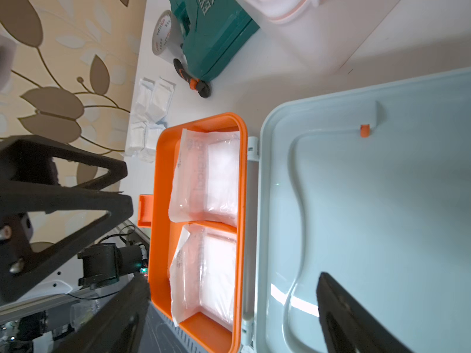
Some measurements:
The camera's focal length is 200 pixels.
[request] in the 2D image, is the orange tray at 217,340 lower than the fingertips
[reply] yes
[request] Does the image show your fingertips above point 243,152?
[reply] no
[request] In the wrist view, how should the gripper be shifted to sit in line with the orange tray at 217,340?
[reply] 0.012 m to the left and 0.144 m down
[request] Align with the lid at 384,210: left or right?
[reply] right
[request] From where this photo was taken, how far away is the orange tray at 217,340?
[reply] roughly 0.202 m
